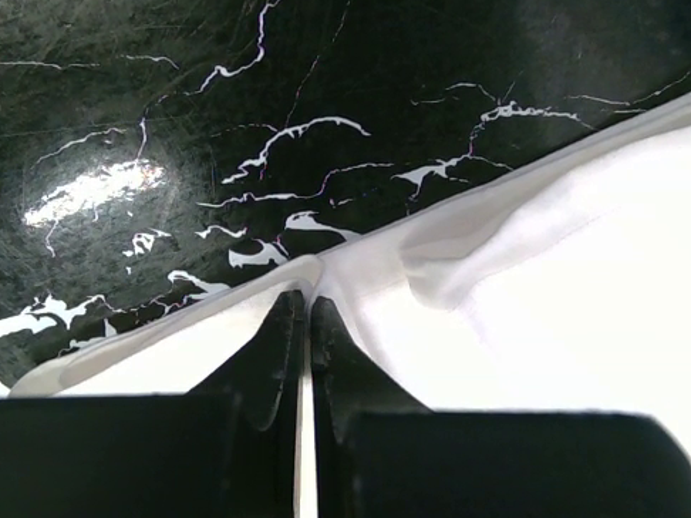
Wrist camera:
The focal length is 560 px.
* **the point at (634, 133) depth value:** 6.1 inches
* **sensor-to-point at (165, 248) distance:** 6.0 inches
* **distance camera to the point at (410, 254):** 6.4 inches
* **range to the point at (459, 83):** 5.7 inches
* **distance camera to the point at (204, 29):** 5.0 inches
